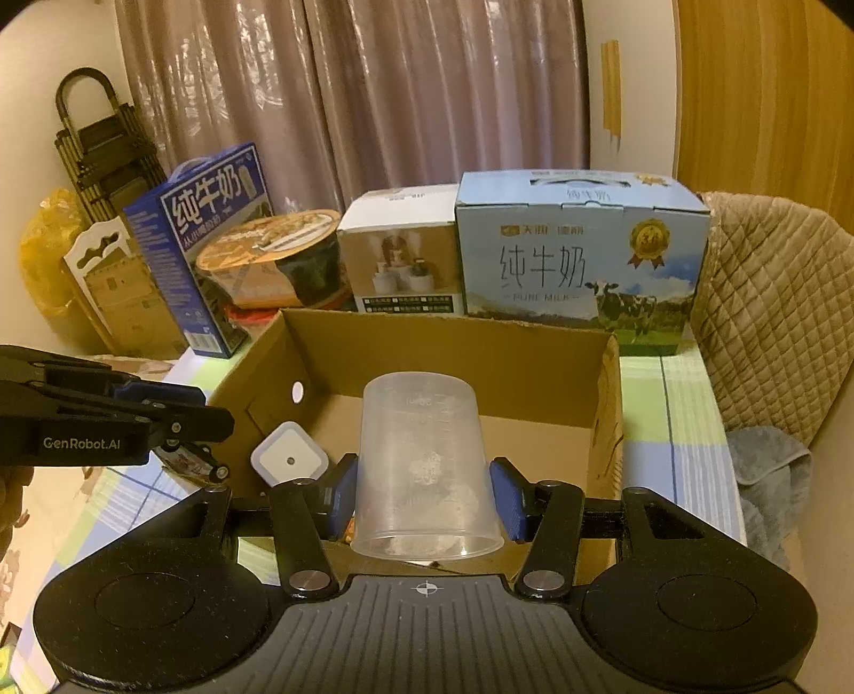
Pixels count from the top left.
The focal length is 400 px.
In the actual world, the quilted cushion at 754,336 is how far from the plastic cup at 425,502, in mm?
599 millimeters
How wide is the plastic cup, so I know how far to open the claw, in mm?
43 millimeters
